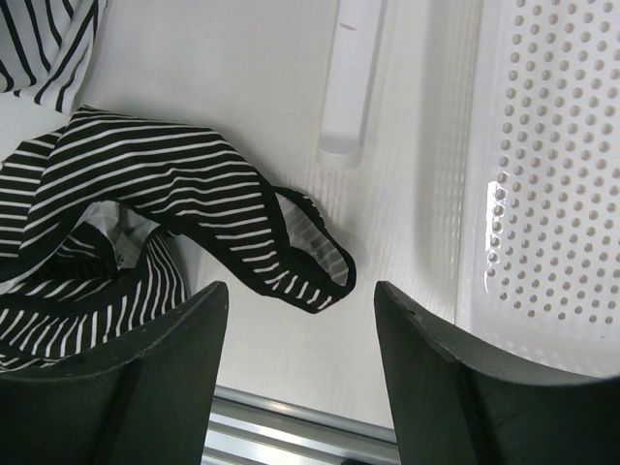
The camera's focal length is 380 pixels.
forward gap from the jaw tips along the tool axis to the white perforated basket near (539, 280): 8 centimetres.
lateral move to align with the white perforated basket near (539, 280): 18 centimetres to the right.
